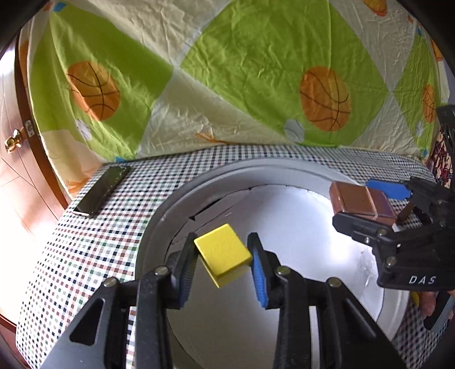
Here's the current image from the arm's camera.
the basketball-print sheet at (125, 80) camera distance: 0.26 metres
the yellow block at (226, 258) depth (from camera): 0.09 metres
